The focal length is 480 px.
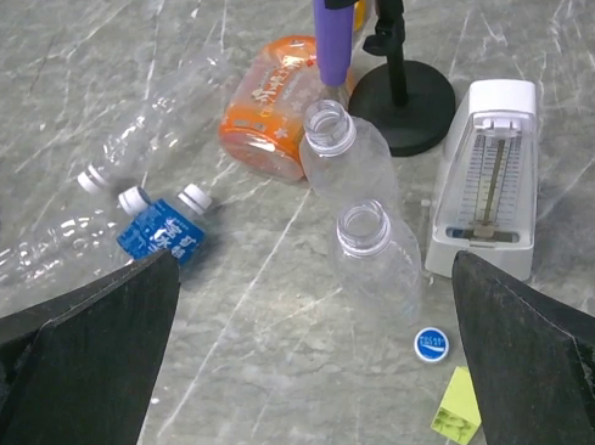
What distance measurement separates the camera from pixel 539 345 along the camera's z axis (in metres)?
0.082

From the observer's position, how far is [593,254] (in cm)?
41.1

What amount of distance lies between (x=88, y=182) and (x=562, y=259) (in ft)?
1.621

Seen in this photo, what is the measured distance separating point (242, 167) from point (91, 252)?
0.647ft

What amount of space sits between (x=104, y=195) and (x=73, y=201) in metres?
0.041

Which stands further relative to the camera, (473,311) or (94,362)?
(473,311)

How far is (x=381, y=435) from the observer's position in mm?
415

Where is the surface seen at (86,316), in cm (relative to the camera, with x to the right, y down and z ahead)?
(-4.2, 1.9, 9.9)

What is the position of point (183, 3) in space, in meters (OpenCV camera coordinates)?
(-0.158, -0.305, 0.658)

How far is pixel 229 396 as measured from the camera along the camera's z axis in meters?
0.463

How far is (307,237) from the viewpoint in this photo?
1.617ft

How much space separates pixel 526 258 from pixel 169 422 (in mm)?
358

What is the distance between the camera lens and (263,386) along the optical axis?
45.7cm

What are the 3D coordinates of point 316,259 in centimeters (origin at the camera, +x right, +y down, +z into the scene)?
(2.0, 3.7, 48.3)

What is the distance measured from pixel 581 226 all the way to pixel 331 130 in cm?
27.5

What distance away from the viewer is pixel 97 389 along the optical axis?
10.4 cm

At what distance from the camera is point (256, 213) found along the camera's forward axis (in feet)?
1.701

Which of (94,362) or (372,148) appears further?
(372,148)

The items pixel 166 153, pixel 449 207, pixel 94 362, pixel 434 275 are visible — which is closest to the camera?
pixel 94 362

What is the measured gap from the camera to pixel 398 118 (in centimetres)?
48.9

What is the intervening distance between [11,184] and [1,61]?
8.67 inches

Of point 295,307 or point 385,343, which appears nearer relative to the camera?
point 385,343

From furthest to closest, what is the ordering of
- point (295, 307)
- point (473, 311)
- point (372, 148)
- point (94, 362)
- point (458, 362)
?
point (295, 307), point (458, 362), point (372, 148), point (473, 311), point (94, 362)
